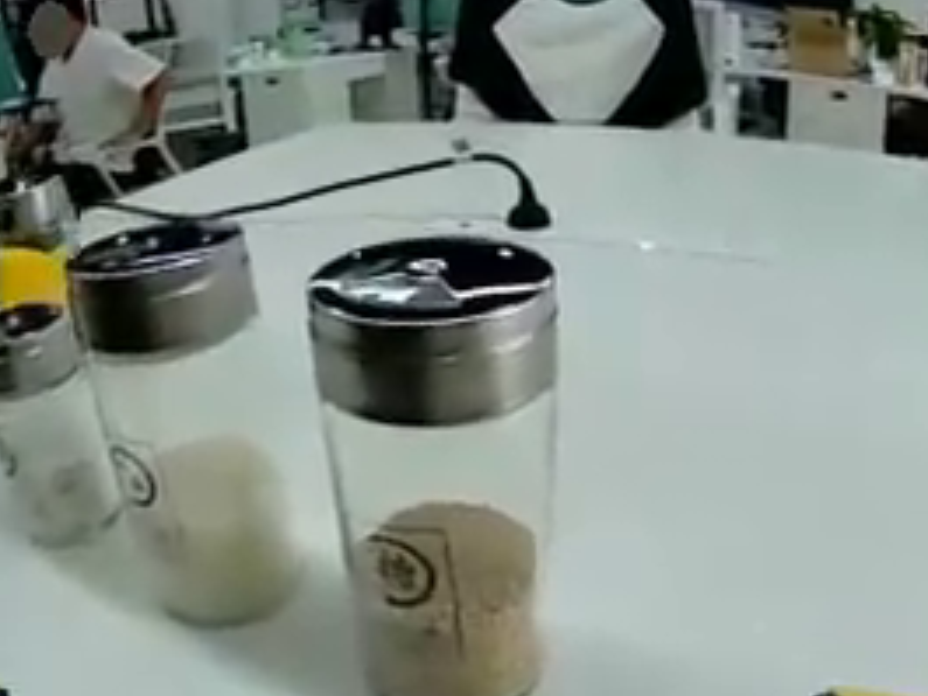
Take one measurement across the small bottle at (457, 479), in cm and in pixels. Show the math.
Physical span: about 4.9 cm
Edges: (334, 479), (551, 479)
Span in pixels = 551 - 334 = 217 px
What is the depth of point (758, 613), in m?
0.21
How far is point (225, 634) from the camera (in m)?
0.22
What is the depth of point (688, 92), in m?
1.20
